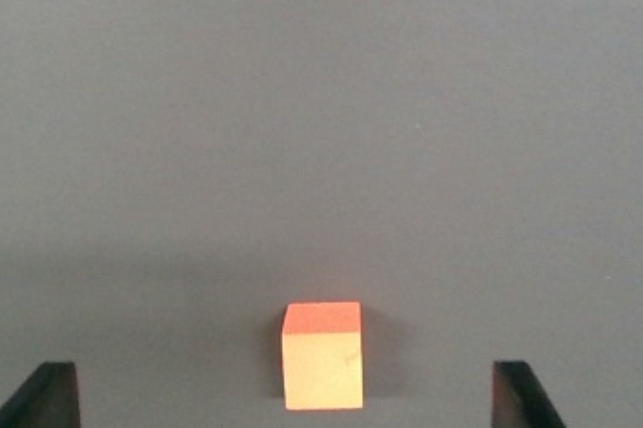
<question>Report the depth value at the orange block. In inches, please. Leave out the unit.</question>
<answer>21.3</answer>
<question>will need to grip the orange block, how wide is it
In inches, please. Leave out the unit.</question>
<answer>2.4</answer>
